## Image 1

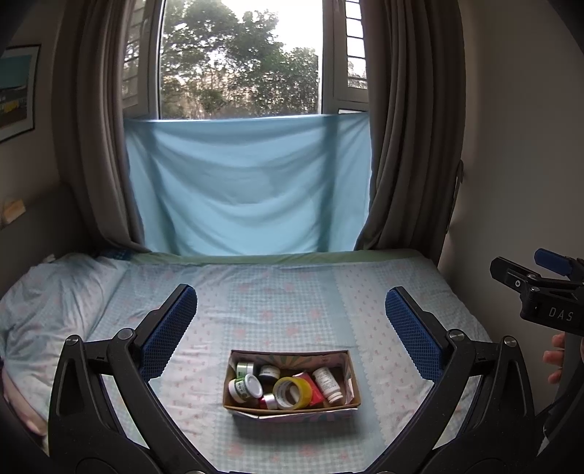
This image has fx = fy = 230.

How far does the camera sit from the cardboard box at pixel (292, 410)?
Estimated at 402 mm.
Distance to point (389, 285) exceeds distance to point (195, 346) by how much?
244 mm, approximately.
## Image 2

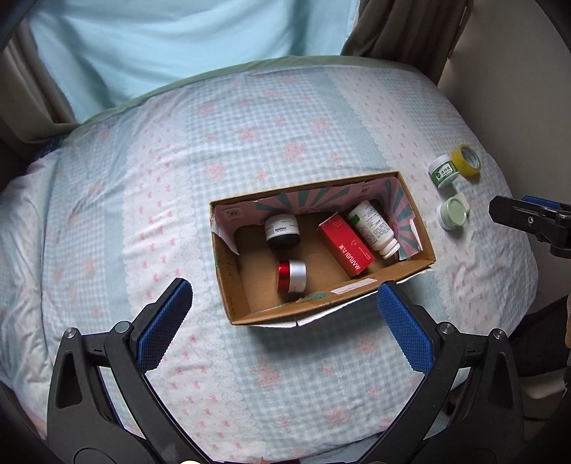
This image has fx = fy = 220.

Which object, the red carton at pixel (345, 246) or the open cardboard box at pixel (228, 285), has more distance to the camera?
My answer is the red carton.
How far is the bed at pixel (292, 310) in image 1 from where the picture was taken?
Depth: 754 mm.
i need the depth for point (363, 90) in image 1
920 mm or so.
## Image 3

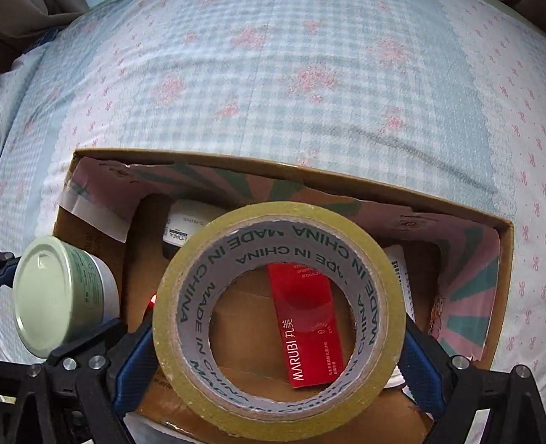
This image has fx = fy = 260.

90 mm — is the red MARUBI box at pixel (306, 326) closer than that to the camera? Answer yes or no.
no
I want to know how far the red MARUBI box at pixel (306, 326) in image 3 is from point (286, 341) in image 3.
Looks like 18 mm.
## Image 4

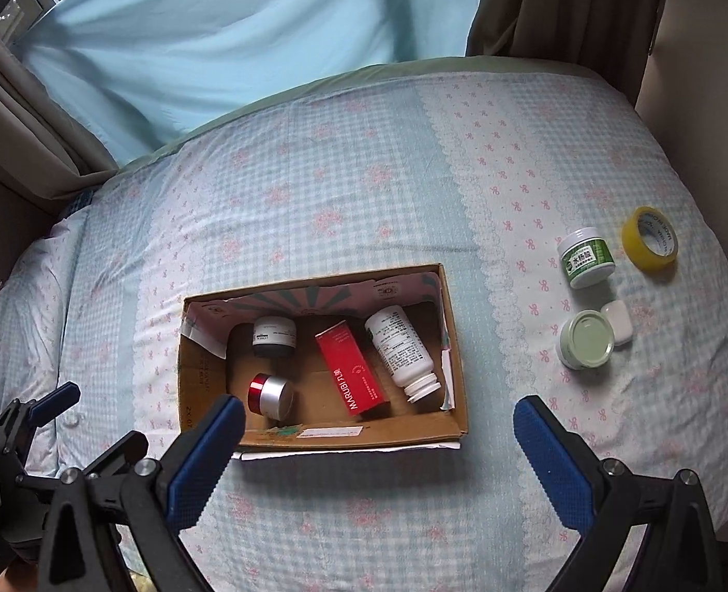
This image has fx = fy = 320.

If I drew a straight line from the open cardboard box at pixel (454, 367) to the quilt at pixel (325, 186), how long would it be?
Looks like 348 mm.
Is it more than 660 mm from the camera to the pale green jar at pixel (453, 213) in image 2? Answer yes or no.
no
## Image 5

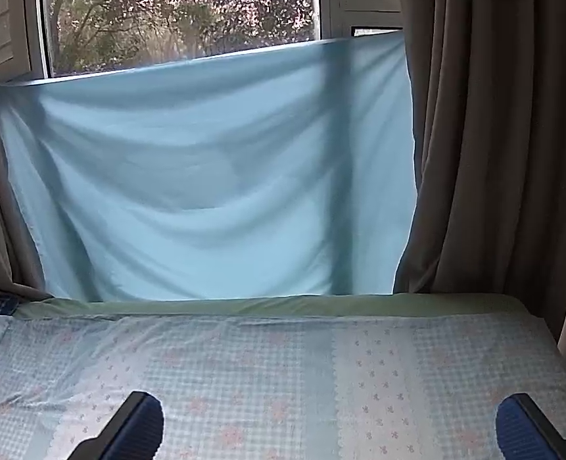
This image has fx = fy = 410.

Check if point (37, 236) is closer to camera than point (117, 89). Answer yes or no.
no
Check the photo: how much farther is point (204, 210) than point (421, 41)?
Depth difference is 388 mm.
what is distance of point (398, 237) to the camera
Roughly 1156 mm.
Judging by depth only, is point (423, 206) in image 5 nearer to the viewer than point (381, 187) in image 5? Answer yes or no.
yes
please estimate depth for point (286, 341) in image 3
That's 166 mm.
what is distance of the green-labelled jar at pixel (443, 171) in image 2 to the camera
The green-labelled jar at pixel (443, 171) in image 2 sits about 402 mm away.
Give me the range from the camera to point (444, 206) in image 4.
The depth is 428 mm.
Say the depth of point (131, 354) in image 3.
Somewhere near 71 mm.
